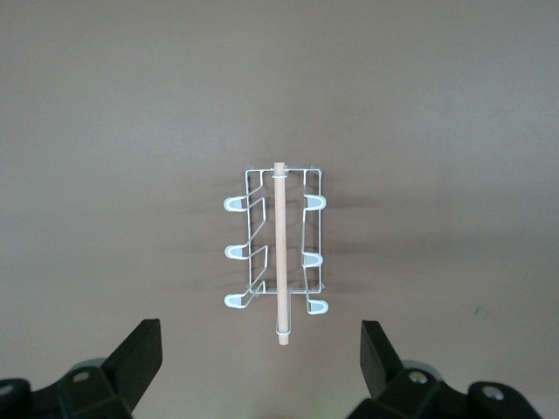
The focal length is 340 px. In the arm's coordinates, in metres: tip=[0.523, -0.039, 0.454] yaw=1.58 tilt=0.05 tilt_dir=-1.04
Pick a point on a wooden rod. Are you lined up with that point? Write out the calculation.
Wooden rod: at (278, 166)
Where the gripper would land: (283, 236)
Gap right in the image ~ -0.005 m
Gap up in the image ~ 0.091 m
Image right, in the arm's axes = (cos(yaw), sin(yaw)) = (cos(1.58), sin(1.58)) = (-0.009, 1.000)
Image up, in the arm's axes = (-sin(yaw), cos(yaw)) = (-1.000, -0.009)
Move = gap right * image right + gap up * image up = -0.005 * (-0.009, 1.000) + 0.091 * (-1.000, -0.009) = (-0.091, -0.006) m
Target = tip + move = (0.523, -0.039) + (-0.091, -0.006) = (0.432, -0.045) m
Distance to move = sqrt((-0.091)**2 + (-0.006)**2) = 0.091 m
Lined up (within 0.02 m)? 0.091 >= 0.02, so no
